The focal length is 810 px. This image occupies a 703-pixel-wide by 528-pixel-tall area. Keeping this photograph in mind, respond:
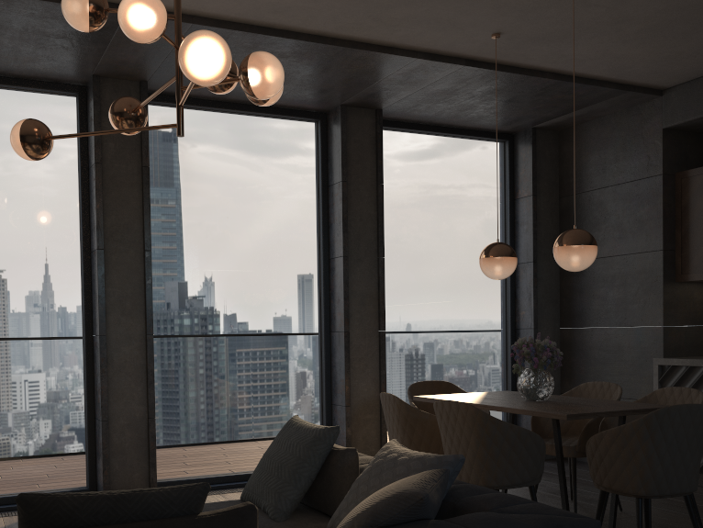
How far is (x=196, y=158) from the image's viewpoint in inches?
250

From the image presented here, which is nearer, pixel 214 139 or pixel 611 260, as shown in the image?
pixel 214 139

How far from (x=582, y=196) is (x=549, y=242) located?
503 mm

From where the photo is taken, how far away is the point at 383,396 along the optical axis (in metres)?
4.78

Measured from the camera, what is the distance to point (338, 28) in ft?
17.0

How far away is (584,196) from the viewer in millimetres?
7328

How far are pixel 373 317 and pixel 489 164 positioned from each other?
1.98 m

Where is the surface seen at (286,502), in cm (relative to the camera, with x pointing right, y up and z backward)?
(-28, -104, -345)

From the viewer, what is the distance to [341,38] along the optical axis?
533 cm

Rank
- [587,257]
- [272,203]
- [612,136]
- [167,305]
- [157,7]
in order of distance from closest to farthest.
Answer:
[157,7], [587,257], [167,305], [272,203], [612,136]

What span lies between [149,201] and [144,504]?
3929 millimetres

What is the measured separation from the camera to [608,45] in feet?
18.3

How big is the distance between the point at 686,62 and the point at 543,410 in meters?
3.12

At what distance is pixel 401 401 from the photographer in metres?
4.57

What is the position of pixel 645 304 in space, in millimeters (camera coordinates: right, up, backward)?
(2384, -332, -6627)

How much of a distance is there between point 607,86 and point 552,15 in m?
1.51

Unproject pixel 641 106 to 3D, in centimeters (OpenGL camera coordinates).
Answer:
(234, 126, -679)

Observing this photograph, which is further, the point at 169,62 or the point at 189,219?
the point at 189,219

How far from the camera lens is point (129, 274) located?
5775 mm

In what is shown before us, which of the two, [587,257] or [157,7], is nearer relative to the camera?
[157,7]

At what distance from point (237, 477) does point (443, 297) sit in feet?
8.02

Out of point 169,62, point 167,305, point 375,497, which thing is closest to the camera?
point 375,497

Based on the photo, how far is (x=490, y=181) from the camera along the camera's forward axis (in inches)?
300
